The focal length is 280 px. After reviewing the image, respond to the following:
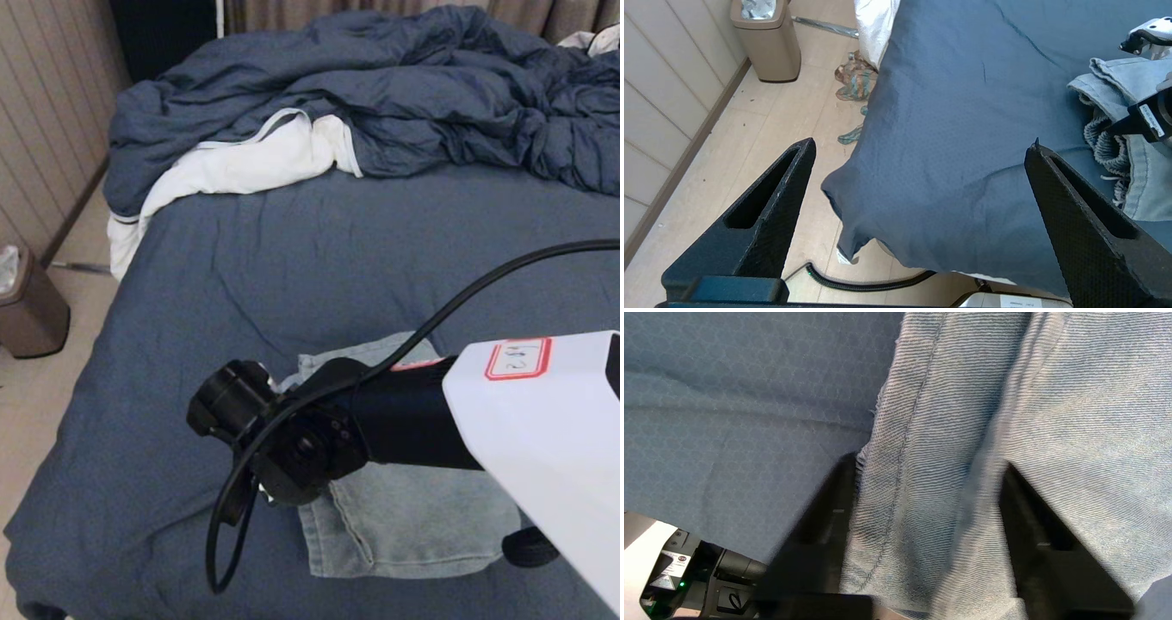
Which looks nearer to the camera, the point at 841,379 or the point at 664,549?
the point at 841,379

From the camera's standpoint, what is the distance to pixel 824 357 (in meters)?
0.128

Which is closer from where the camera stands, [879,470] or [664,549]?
[879,470]

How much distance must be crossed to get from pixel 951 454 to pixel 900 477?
0.081 feet

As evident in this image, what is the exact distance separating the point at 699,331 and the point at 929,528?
0.130 m

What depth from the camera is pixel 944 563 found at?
0.137 metres

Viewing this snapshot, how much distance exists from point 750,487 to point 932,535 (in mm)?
96

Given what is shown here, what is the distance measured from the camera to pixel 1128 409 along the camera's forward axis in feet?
0.429

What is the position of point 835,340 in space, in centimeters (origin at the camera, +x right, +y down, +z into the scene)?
(-3.0, -5.9, 12.7)

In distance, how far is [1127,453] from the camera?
0.463 feet

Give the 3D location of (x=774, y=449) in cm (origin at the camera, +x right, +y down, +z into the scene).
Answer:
(-6.3, -0.9, 13.7)

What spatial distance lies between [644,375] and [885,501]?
0.112m

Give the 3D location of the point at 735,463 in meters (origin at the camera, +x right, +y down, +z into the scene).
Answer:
(-0.081, -0.002, 0.135)

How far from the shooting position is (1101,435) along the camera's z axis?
136 mm

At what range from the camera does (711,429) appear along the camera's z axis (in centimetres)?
12.6

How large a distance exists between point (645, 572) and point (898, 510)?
0.673 meters

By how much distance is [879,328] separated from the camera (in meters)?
0.130

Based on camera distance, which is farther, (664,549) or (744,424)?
(664,549)

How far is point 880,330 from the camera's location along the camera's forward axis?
0.429 feet

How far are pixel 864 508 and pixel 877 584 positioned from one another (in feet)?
0.145

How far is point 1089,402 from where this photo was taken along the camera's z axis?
12.7cm
